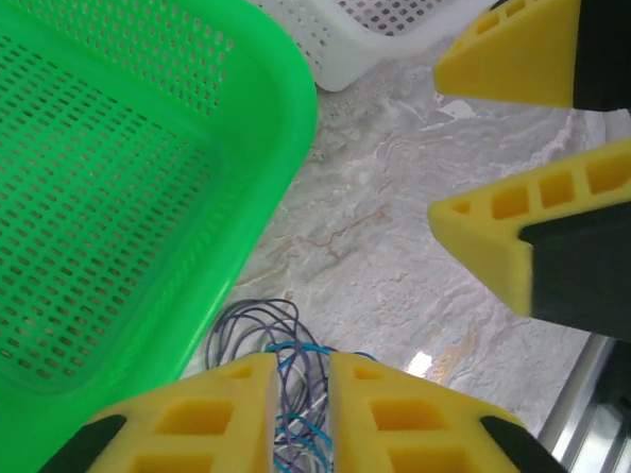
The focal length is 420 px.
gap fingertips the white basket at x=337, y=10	20 centimetres.
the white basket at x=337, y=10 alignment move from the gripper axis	Right by 2 centimetres, up by 8 centimetres.
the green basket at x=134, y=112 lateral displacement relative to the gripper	Left by 12 centimetres.
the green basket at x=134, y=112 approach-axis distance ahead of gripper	22 centimetres.
